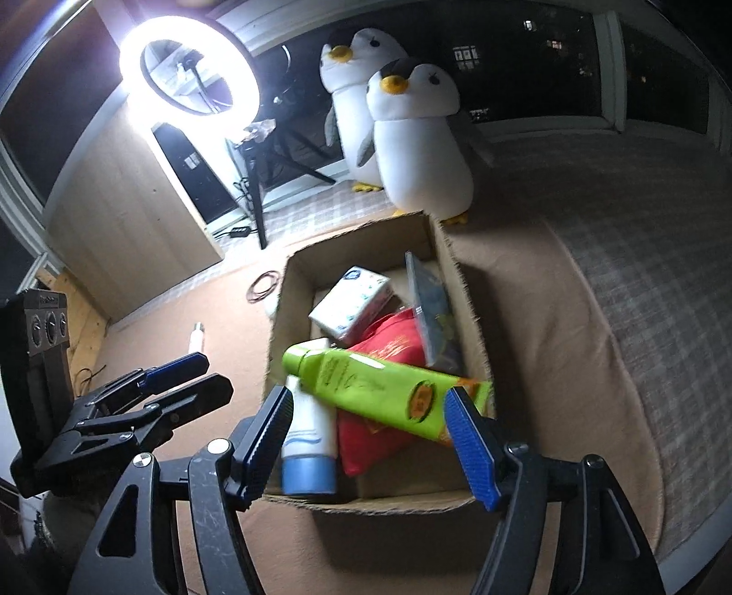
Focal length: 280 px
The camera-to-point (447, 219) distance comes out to 33.2cm.
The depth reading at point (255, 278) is 42.4cm.
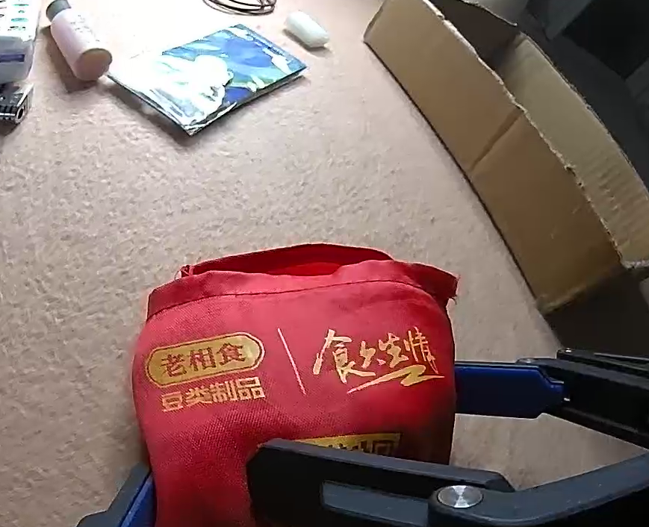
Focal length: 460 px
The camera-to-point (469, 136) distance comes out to 27.6cm.
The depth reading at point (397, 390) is 11.3cm.
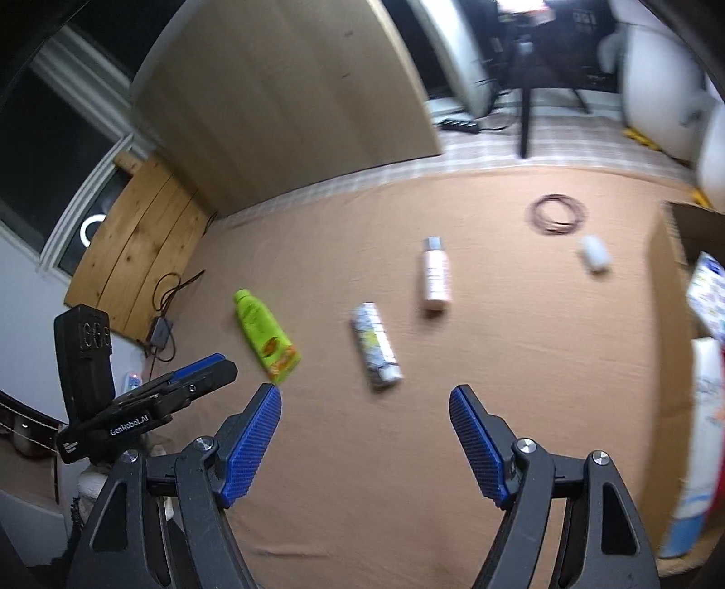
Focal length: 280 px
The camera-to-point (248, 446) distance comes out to 7.9cm.
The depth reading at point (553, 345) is 17.9cm.
